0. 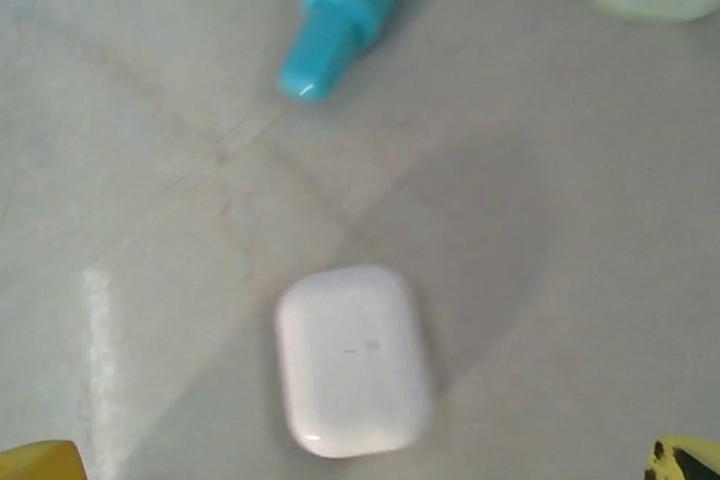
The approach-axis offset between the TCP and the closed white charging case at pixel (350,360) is 79 millimeters.
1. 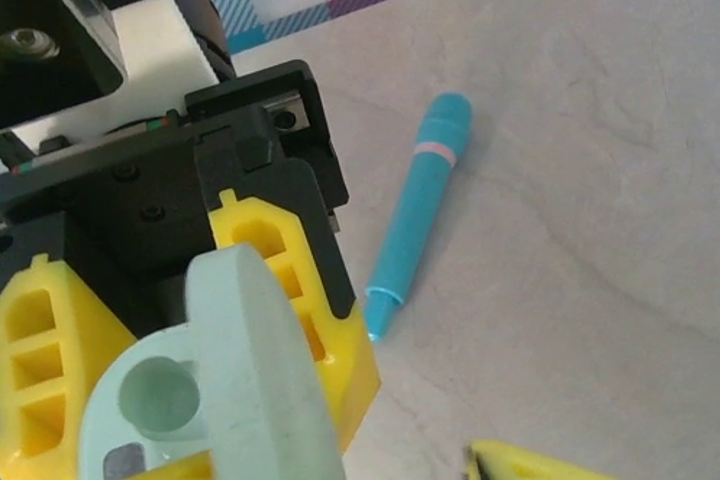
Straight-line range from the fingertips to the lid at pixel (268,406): 30 millimeters.
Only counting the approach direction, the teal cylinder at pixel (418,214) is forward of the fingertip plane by 361 millimeters.
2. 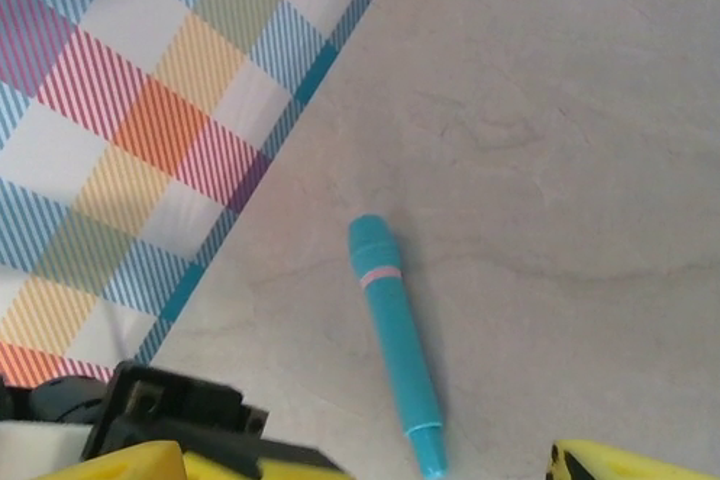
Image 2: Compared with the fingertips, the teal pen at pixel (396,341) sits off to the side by 30 millimeters right.
